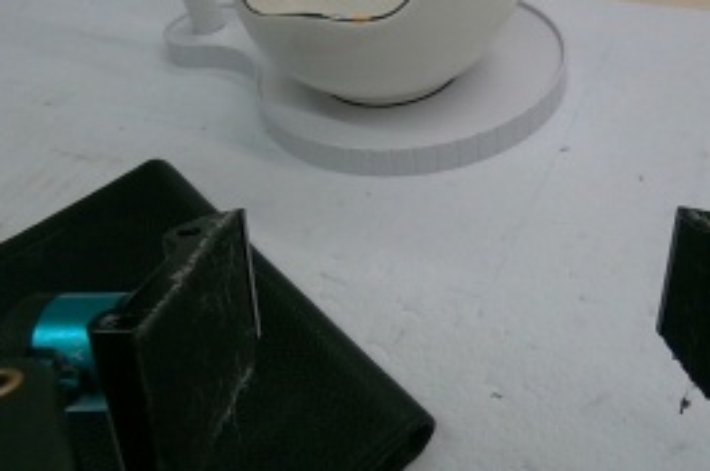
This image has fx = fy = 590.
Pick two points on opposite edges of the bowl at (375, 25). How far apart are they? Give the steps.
Real size ≈ 10.9 cm
Edge pixels: (247, 29), (497, 29)
Apparent size = 497 − 247 = 250 px
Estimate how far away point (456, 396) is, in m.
0.196
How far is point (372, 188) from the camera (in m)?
0.271
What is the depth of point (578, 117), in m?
0.290
